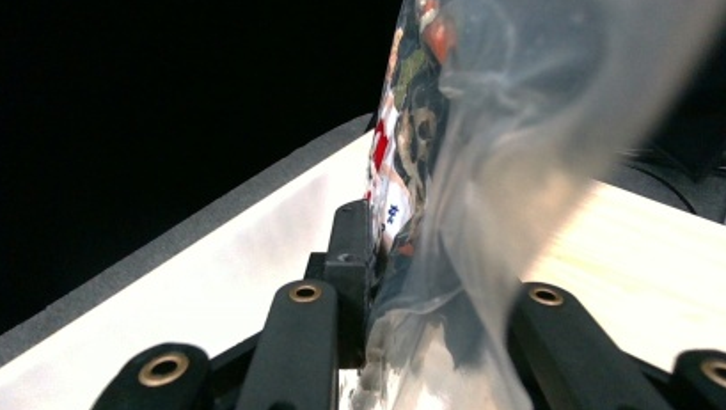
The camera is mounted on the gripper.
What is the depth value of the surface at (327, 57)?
1067 millimeters.
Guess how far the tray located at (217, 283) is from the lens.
221 millimeters.
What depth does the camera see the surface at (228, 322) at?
238 millimeters.
